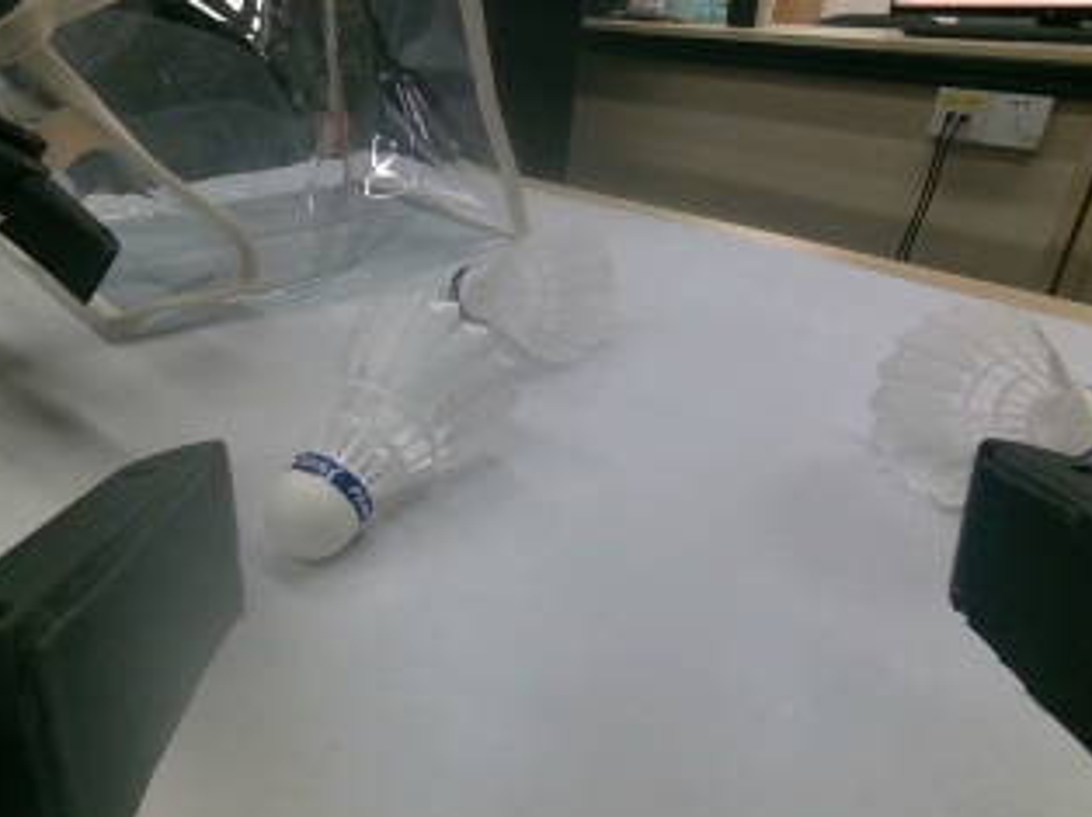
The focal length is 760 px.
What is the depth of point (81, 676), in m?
0.057
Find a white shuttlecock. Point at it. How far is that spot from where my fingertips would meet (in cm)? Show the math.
Where the fingertips would meet: at (587, 460), depth ≈ 11.2 cm
White shuttlecock: at (429, 391), depth ≈ 22.1 cm
Forward = object depth - fingertip depth = 22.1 - 11.2 = 10.9 cm
Right of the fingertips ≈ -3.7 cm
Down from the fingertips ≈ -1.4 cm
Distance = √(forward² + right² + down²) = √(10.9² + (-3.7)² + (-1.4)²) = 11.6 cm
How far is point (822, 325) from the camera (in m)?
0.363
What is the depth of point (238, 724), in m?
0.163
